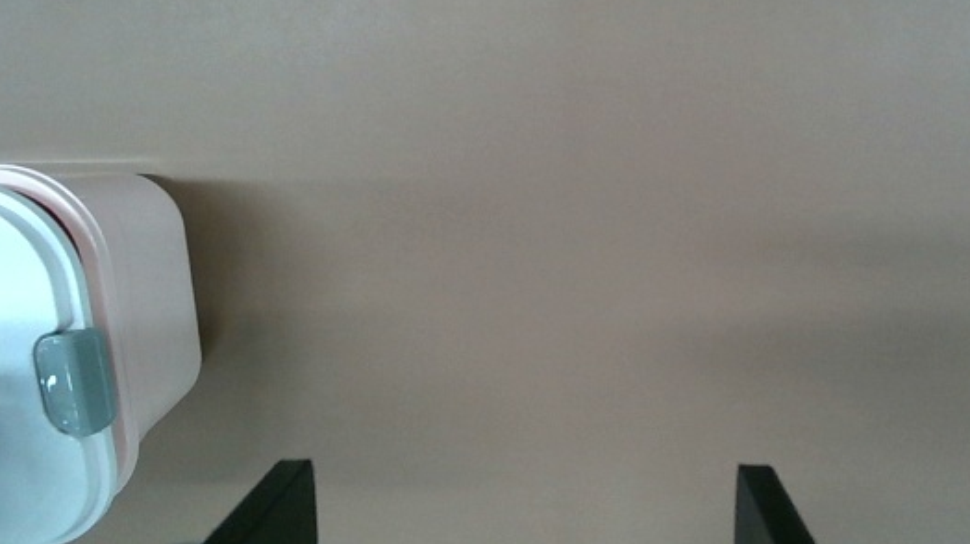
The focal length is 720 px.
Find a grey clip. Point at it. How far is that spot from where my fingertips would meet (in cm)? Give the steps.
Where the fingertips would meet: at (533, 483), depth ≈ 16.4 cm
Grey clip: at (74, 383), depth ≈ 43.6 cm
Ahead = object depth - fingertip depth = 43.6 - 16.4 = 27.2 cm
Right of the fingertips ≈ -30.0 cm
Down from the fingertips ≈ 3.9 cm
Straight-line distance = √(ahead² + right² + down²) = √(27.2² + (-30.0)² + 3.9²) = 40.7 cm
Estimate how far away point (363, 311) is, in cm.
59.1
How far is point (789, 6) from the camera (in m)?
0.53
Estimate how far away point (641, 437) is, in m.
0.61
